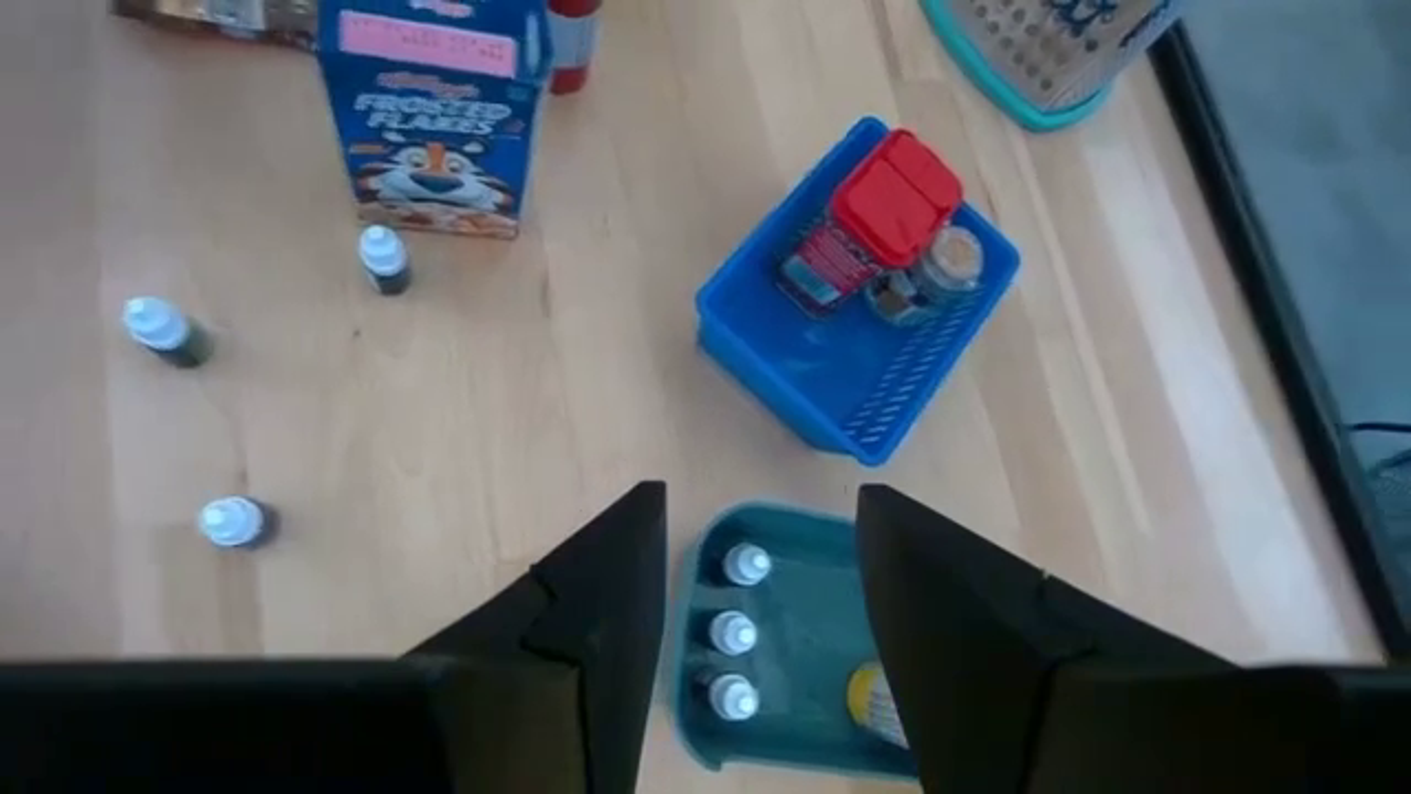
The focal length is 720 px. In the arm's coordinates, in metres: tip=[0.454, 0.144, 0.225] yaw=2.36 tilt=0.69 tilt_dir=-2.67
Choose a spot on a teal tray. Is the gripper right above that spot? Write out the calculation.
Teal tray: pixel (796, 640)
Going straight down, the gripper lands at: (594, 575)
Error right in the picture ~ 0.100 m
Error up in the picture ~ -0.029 m
Picture right, in the arm's axes = (cos(yaw), sin(yaw)) = (cos(2.36), sin(2.36)) = (-0.710, 0.704)
Picture up, in the arm's axes = (-sin(yaw), cos(yaw)) = (-0.704, -0.710)
Move = error right * picture right + error up * picture up = 0.100 * (-0.710, 0.704) + (-0.029) * (-0.704, -0.710) = (-0.051, 0.091) m
New position = tip + move = (0.454, 0.144) + (-0.051, 0.091) = (0.403, 0.235) m
Length of the move = sqrt((-0.051)**2 + 0.091**2) = 0.104 m
Lined up (within 0.02 m)? 0.104 >= 0.02, so no
